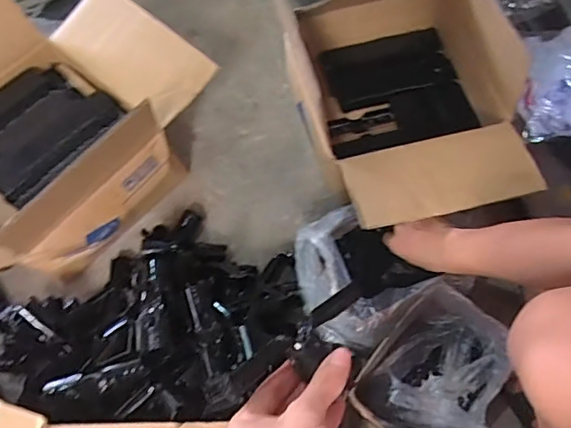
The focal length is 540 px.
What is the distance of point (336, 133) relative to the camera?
3.097 feet

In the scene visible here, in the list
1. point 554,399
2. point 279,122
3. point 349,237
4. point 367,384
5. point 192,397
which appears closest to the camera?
point 554,399

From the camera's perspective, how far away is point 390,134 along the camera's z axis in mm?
918

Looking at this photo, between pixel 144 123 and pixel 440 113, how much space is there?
506mm

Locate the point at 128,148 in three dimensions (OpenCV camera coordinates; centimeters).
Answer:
(-21.0, -9.0, 75.2)

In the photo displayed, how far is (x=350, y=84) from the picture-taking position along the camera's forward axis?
99.2 cm

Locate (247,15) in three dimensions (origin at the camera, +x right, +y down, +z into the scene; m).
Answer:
(-0.073, -0.395, 1.078)

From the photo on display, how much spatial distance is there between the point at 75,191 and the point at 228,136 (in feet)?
1.074

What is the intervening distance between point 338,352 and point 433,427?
1.147 ft

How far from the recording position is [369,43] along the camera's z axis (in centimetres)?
101.0

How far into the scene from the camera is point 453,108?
3.072 ft

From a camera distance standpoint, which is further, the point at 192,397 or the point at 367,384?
the point at 367,384

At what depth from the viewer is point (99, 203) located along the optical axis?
82.9cm

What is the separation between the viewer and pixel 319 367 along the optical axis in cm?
38.4

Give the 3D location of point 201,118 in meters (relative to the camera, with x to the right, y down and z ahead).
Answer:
(-0.150, -0.175, 1.001)

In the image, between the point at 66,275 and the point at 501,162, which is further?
the point at 66,275

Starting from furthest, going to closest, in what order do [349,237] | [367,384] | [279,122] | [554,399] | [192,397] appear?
[279,122] > [349,237] > [367,384] > [192,397] > [554,399]

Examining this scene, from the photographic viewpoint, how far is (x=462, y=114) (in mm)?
932

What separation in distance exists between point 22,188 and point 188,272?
291 mm

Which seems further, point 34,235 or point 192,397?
point 34,235

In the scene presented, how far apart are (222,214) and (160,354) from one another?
28.8 cm

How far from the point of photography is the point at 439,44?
960 millimetres

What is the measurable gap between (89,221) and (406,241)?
468 mm
